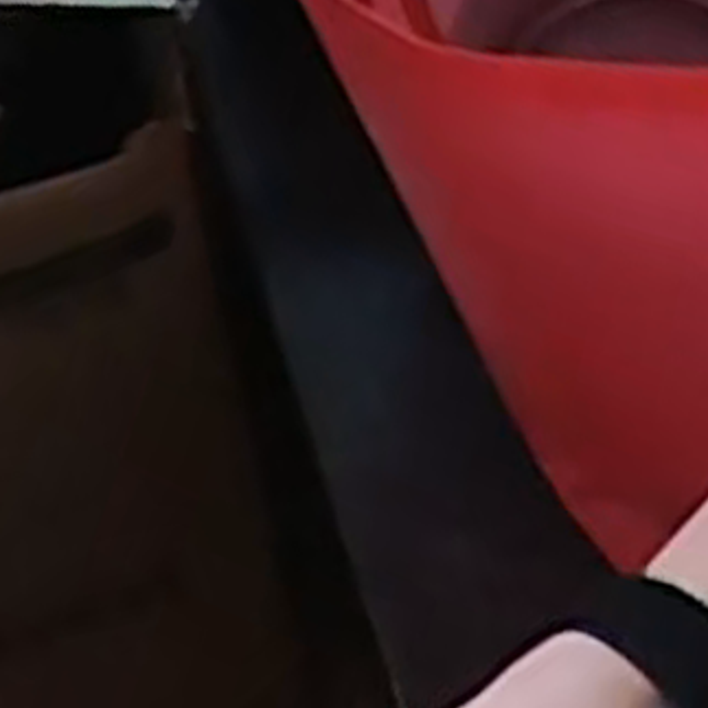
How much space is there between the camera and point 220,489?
3.088 feet

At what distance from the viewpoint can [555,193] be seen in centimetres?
47.4

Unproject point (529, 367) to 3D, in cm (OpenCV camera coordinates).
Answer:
(5.7, 0.4, 56.5)

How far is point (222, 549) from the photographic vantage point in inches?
39.68

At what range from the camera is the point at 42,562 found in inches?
37.45

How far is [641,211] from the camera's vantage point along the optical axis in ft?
1.549

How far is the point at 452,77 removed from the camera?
45.8 cm

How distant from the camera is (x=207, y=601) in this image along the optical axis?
1059 millimetres

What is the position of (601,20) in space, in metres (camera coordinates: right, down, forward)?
(0.109, -0.147, 0.755)

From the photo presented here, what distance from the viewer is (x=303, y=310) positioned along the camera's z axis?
27.75 inches

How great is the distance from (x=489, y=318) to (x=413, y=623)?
0.154 meters

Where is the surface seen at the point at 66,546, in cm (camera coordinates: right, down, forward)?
(-15.4, 10.3, 94.6)

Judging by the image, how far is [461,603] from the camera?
2.161 ft
